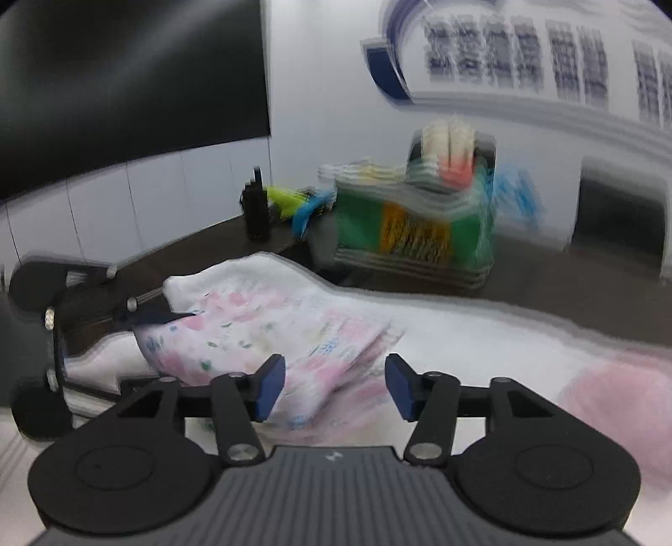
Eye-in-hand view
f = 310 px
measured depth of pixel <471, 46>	1.608m
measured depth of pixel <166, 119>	1.565m
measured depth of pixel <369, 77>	2.154m
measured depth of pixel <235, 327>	0.192m
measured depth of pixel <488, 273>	0.471m
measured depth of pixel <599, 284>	0.429m
